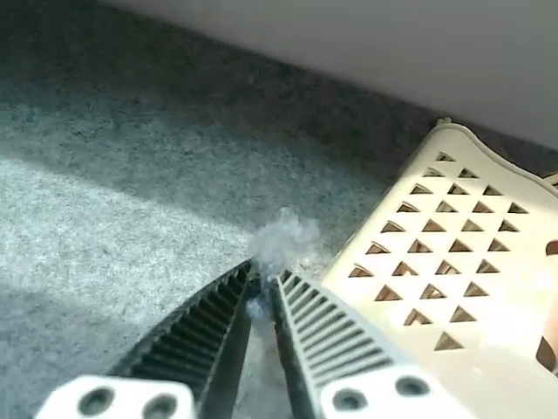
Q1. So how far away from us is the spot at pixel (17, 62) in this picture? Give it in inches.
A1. 11.8 inches

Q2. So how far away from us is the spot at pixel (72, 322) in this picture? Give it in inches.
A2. 8.3 inches

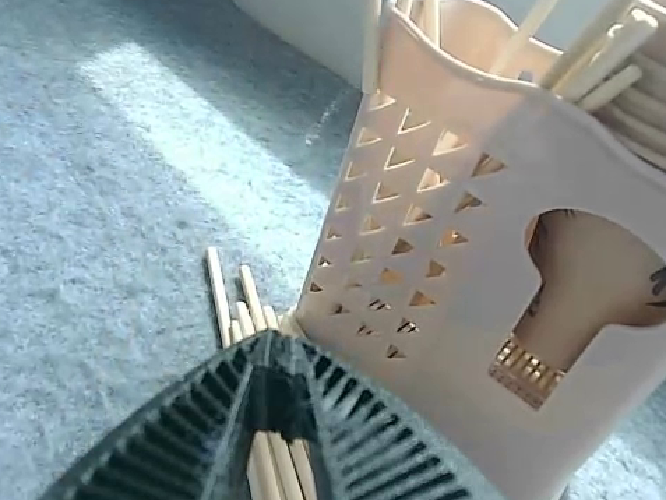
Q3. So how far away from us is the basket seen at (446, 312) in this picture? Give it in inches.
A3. 9.5 inches

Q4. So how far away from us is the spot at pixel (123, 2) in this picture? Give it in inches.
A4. 23.0 inches

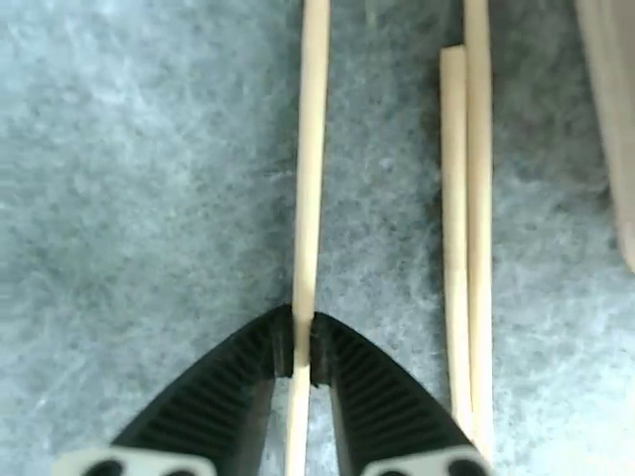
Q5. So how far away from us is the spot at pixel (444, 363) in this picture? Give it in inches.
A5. 5.2 inches

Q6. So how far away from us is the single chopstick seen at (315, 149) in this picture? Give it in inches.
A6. 4.2 inches

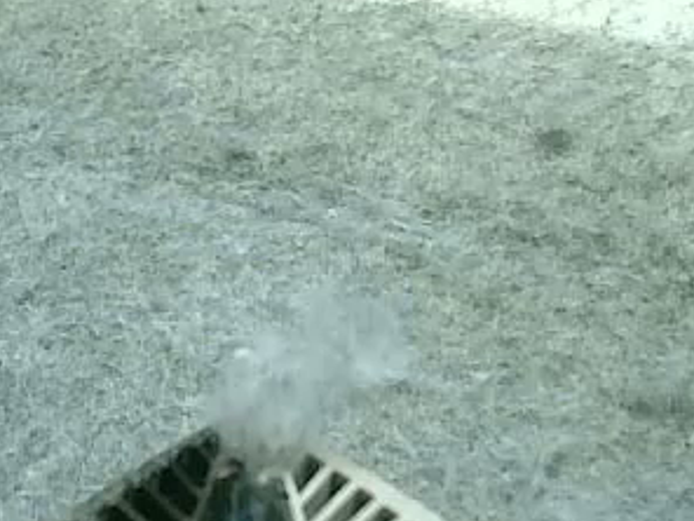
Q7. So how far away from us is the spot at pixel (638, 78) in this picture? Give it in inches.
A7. 9.1 inches

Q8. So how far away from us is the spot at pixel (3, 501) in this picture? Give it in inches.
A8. 7.8 inches

